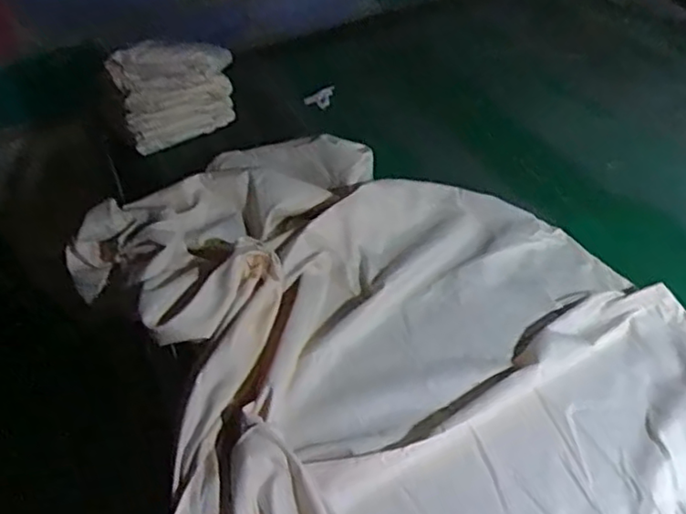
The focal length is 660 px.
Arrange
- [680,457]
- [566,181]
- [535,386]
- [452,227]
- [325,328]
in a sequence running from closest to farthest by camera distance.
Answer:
[680,457]
[535,386]
[325,328]
[452,227]
[566,181]

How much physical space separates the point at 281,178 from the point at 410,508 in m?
0.521

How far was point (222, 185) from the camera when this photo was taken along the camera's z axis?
1.004 metres

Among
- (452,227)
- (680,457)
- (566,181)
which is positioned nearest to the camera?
(680,457)

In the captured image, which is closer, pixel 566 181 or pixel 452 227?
pixel 452 227

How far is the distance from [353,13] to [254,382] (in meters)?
1.686

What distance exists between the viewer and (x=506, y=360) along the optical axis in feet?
2.665

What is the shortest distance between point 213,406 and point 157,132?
25.62 inches

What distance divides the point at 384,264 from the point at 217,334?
0.882ft

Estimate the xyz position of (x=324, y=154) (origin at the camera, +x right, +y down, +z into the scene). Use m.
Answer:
(-0.030, -0.162, 1.041)

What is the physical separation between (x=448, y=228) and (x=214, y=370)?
0.422 m

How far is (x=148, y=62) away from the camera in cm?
108.5

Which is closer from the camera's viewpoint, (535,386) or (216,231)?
(535,386)

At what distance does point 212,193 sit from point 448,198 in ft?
1.191

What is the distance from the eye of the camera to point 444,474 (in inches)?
27.31

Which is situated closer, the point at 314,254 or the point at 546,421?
the point at 546,421

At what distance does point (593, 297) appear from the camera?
2.827 feet

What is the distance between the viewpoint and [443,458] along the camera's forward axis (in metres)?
0.703

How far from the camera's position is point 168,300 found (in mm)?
835

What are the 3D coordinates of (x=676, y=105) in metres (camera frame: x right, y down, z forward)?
(0.653, -0.297, 1.287)

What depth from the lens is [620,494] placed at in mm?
679

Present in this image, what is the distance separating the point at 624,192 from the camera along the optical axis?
104.9 centimetres

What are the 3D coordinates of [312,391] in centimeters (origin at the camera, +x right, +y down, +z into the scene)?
(-3.8, 16.7, 81.7)
